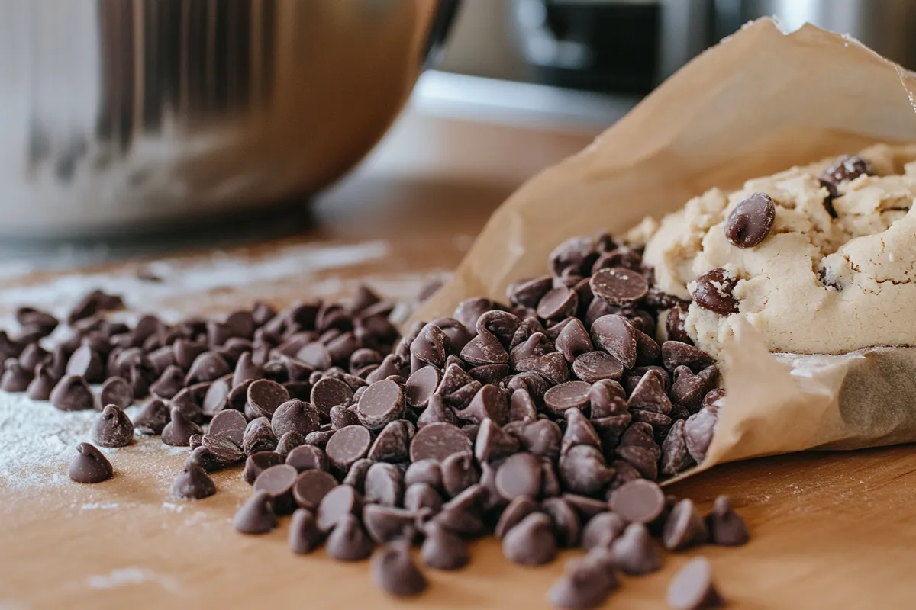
The dark chocolate chip at pixel (x=397, y=571) is roughly 10 millimetres across.
The real width of the chocolate chip at pixel (x=439, y=441) is roughly 11 millimetres.
The dark chocolate chip at pixel (x=397, y=571) has a depth from the camera of 251 millimetres.
Measured in 3D, the distance from the chocolate chip at pixel (x=439, y=441) to the dark chocolate chip at pixel (x=397, y=571) is 36 millimetres.
The estimated depth of the scattered chocolate chip at pixel (x=636, y=551) from the camera is 253 millimetres.
